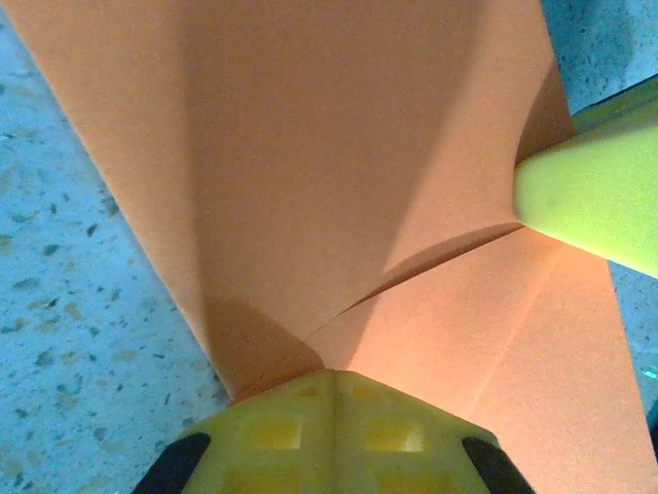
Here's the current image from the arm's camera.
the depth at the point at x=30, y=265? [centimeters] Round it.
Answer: Approximately 6 centimeters.
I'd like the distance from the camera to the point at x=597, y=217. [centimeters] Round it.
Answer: Approximately 8 centimeters.
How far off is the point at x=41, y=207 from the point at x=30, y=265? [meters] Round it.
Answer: Approximately 0.01 meters.
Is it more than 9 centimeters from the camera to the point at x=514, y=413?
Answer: Yep.
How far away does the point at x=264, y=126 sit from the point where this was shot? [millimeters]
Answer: Approximately 73 millimeters.
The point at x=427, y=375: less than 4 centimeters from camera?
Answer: Nope.
